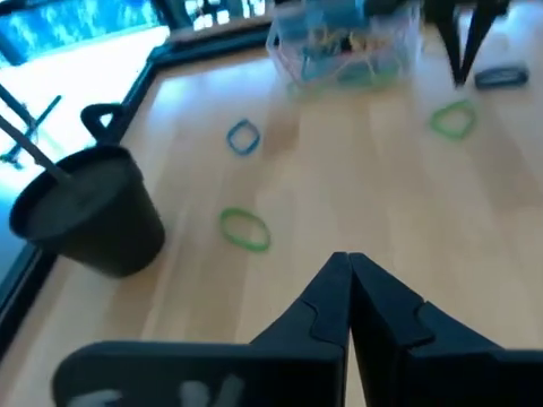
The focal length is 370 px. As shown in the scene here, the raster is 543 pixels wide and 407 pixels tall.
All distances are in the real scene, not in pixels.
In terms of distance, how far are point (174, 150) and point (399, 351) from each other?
0.510 m

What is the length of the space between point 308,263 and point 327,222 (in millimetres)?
51

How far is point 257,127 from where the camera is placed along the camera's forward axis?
1.687 ft

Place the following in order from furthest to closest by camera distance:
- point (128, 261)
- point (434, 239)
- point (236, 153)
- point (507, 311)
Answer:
point (236, 153) > point (128, 261) > point (434, 239) > point (507, 311)

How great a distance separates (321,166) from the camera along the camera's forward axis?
423 mm

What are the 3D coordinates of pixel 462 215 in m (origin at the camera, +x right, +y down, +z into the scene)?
(0.177, 0.011, 0.325)

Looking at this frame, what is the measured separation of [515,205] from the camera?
0.314 meters

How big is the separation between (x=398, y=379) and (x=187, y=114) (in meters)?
0.577

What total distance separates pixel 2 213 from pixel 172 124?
7.130ft

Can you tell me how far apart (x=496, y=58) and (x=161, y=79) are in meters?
0.559

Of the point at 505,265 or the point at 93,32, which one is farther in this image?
the point at 93,32

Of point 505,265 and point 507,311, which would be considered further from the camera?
point 505,265

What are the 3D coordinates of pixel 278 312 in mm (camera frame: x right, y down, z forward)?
(7, 95, 318)

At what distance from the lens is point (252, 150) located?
1.574 ft

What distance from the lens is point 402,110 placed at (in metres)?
0.449

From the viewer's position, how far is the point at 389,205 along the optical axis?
0.358 m

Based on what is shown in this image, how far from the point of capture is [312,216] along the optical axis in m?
0.379

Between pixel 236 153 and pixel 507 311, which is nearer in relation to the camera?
pixel 507 311

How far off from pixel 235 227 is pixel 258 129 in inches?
6.68

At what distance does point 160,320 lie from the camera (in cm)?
35.0

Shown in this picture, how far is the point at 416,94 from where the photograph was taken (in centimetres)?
46.1

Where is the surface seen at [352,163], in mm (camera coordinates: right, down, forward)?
(93, -46, 412)

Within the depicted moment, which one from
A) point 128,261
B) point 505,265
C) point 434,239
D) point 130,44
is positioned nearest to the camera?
point 505,265
